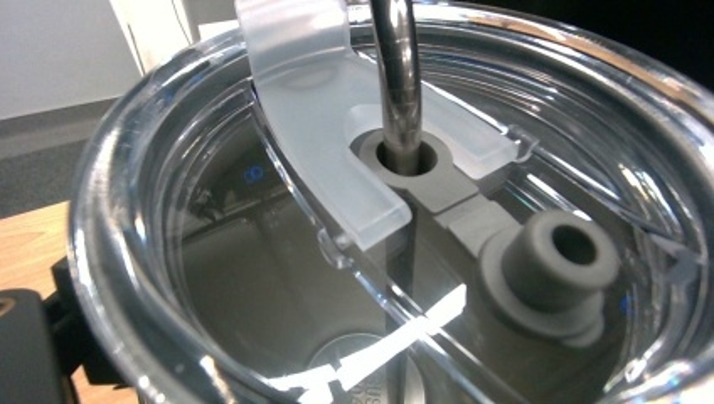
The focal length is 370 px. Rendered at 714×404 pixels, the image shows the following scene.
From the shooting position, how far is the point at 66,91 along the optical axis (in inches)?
54.30

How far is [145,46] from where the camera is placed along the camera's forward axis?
189.4 cm

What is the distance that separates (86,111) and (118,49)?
0.29 meters

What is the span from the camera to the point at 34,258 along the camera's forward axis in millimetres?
350

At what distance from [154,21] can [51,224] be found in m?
1.92

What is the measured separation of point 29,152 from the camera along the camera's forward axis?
1.32 meters

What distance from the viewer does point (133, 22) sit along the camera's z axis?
73.14 inches

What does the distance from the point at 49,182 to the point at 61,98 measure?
378mm

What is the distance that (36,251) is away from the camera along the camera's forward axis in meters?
0.36

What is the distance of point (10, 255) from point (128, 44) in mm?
1354

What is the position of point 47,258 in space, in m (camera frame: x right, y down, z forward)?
(-0.299, 0.054, 0.350)

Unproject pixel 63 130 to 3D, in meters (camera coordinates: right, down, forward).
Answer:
(-1.147, -0.281, 1.413)

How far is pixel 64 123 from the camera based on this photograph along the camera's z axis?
1.43 metres

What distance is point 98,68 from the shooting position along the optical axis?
138.3 centimetres

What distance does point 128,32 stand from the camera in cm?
157.9

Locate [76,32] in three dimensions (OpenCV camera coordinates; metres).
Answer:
(-0.995, -0.602, 1.285)

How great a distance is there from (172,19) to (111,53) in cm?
64.5
